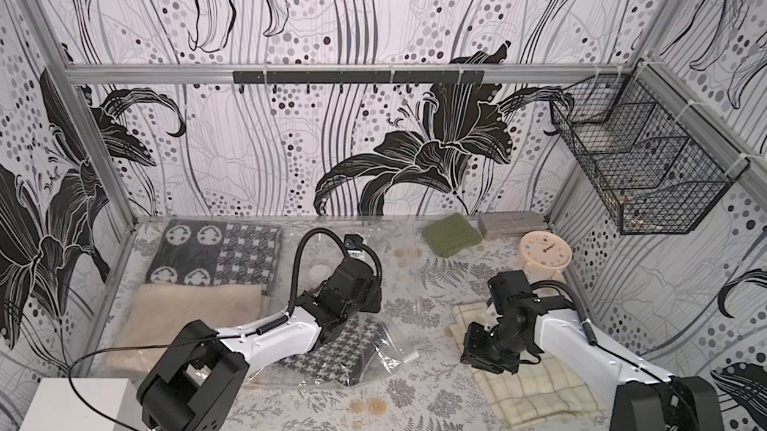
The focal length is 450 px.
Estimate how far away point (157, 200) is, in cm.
122.5
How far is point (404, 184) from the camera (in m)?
1.201
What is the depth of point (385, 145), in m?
1.102
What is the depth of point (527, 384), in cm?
87.6
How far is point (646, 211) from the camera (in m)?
0.941
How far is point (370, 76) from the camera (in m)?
0.927
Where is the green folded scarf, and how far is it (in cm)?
(447, 235), 114.9 cm
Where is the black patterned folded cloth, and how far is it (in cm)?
(184, 252), 113.4 cm
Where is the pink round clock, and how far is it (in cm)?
(543, 249), 112.8 cm
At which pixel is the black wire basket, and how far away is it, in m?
(643, 156), 0.902 m
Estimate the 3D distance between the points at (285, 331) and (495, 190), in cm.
84.8
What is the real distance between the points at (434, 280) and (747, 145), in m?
0.604
